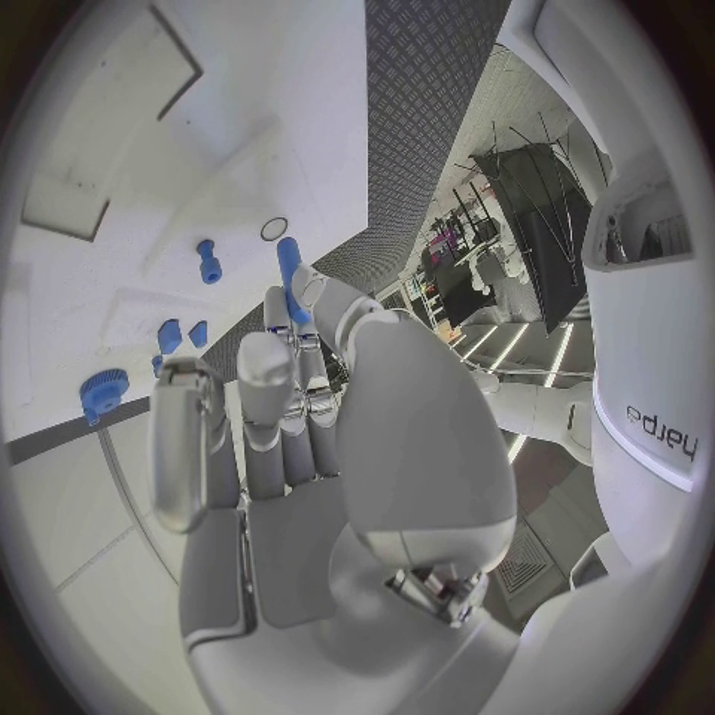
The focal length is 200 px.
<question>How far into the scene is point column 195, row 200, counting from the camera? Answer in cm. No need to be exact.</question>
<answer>~7 cm</answer>
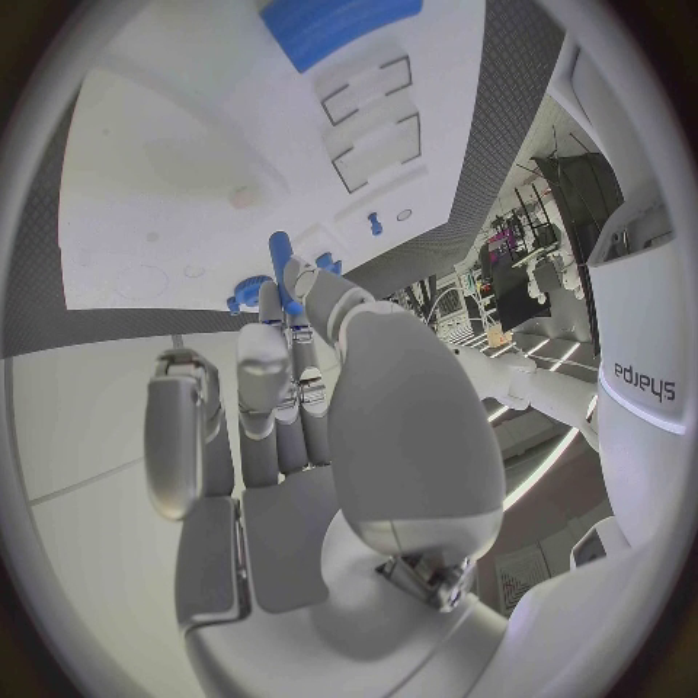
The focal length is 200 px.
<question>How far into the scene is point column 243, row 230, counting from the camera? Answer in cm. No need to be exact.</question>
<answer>~16 cm</answer>
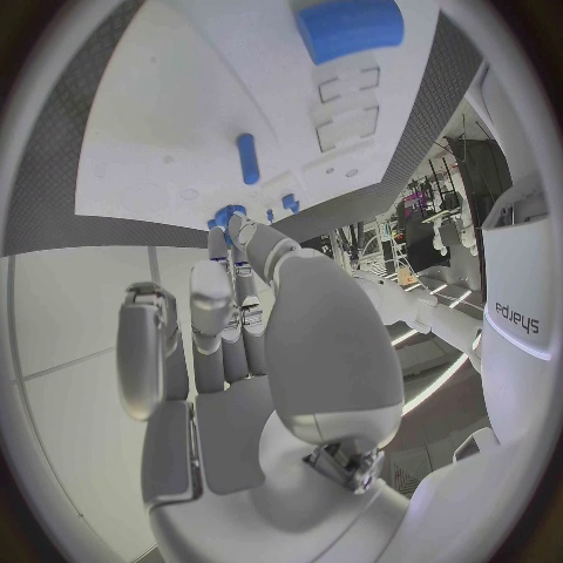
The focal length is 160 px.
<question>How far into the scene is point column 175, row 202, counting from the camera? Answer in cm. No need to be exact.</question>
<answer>~20 cm</answer>
